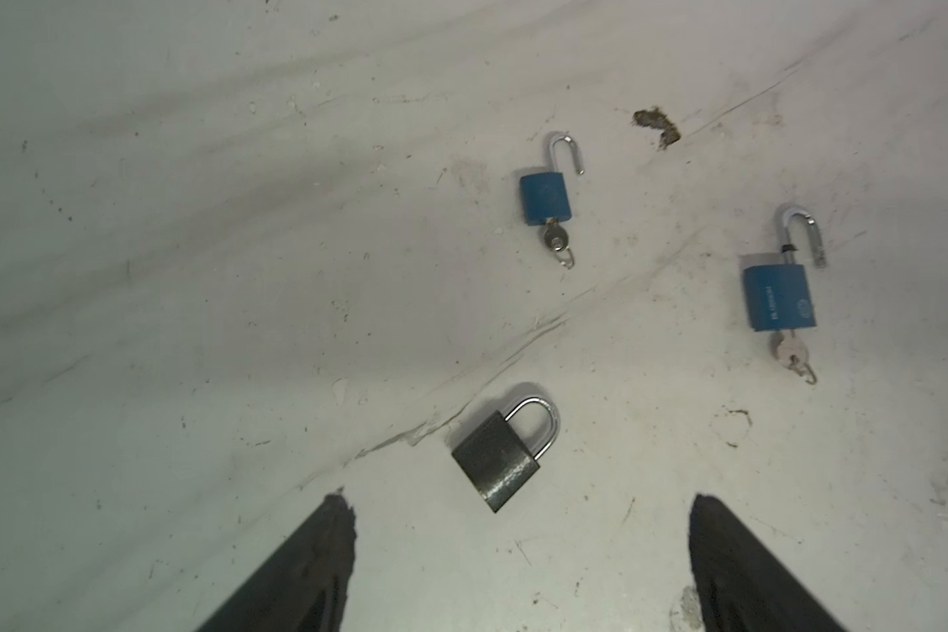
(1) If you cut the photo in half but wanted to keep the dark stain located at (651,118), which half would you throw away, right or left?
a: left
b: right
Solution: a
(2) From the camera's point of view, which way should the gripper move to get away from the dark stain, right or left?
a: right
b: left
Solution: b
